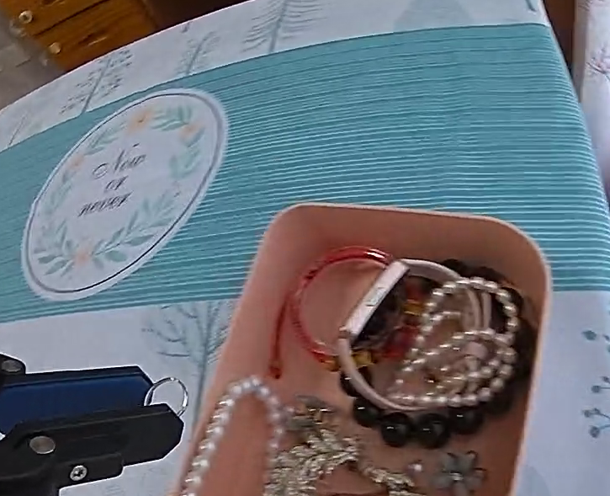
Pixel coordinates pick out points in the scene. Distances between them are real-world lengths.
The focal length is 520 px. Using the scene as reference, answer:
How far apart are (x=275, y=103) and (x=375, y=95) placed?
0.241ft

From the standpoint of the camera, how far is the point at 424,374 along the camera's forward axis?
0.664ft

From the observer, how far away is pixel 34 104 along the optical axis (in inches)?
22.08

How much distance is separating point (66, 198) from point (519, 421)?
15.00 inches

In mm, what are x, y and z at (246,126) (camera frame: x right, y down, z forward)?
(-41, -88, 362)

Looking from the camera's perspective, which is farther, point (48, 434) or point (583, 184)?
point (583, 184)

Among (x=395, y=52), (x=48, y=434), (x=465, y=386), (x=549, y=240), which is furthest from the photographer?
(x=395, y=52)

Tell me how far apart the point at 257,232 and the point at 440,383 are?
148 mm

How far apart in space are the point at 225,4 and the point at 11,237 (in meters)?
0.788

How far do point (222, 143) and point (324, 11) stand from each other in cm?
16.6

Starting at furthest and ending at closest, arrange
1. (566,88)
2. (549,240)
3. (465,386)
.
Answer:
(566,88), (549,240), (465,386)

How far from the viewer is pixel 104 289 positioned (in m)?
0.327

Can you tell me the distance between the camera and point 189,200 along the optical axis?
34.1cm

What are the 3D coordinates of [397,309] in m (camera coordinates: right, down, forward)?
(0.039, 0.025, 0.215)

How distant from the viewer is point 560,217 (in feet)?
0.797

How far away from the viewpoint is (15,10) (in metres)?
1.023

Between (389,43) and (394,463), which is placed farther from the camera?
(389,43)

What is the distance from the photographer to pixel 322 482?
200 mm

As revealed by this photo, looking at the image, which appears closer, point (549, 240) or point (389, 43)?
point (549, 240)

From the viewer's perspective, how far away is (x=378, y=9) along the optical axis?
0.400 m

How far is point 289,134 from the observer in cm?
34.2

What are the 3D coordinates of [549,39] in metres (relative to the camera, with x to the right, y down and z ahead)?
(0.167, -0.163, 0.324)

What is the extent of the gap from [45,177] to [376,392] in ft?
1.283
